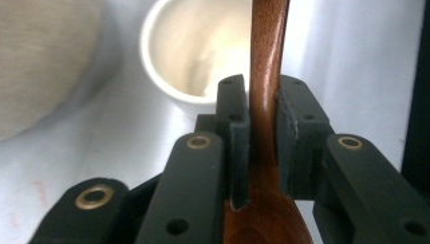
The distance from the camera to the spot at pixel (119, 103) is 20.9 cm.
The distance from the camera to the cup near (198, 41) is 17.3 cm.
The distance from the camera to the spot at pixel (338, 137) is 7.9 cm.
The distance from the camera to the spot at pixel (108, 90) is 21.2 cm.
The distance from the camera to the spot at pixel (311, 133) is 8.2 cm.
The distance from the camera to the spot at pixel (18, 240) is 19.6 cm.
